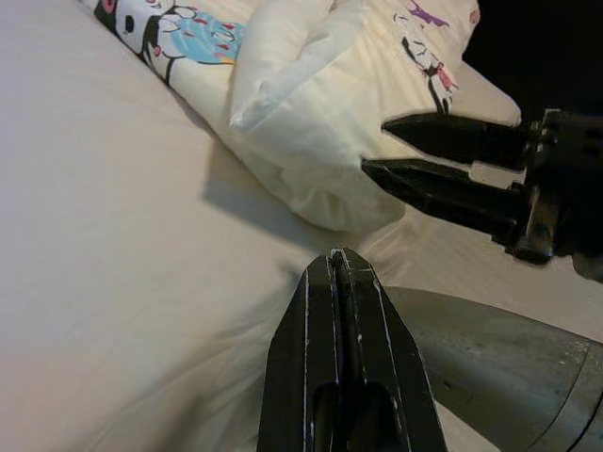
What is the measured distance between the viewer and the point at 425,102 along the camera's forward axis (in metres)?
0.326

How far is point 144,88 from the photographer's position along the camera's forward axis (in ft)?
1.193

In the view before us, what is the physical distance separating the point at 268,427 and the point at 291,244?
24.9 cm

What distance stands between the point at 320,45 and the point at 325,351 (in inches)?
9.25

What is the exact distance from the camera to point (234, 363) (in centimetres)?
26.3

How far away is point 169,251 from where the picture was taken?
261 mm

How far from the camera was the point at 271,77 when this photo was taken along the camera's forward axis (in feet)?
0.792

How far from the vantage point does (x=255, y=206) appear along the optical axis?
31.7 centimetres

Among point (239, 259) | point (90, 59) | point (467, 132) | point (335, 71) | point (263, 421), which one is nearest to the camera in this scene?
point (263, 421)

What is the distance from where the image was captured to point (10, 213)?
235 mm

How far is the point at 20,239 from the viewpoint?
22.7 centimetres

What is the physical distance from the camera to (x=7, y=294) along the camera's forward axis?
0.207 meters

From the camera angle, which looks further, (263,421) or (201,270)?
(201,270)

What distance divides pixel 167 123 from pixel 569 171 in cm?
30.3

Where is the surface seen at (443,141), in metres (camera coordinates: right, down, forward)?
(0.074, -0.046, 0.208)

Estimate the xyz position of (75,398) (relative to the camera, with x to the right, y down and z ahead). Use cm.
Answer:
(-11.7, 8.7, 19.4)

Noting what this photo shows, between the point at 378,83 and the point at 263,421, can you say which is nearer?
the point at 263,421

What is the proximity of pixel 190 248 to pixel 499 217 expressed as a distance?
195mm

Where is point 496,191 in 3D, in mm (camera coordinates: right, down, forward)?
(87, -16, 177)

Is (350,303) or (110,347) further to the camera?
(110,347)

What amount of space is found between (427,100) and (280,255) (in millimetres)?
185

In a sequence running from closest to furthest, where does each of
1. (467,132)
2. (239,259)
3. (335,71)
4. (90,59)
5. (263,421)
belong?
(263,421)
(467,132)
(335,71)
(239,259)
(90,59)
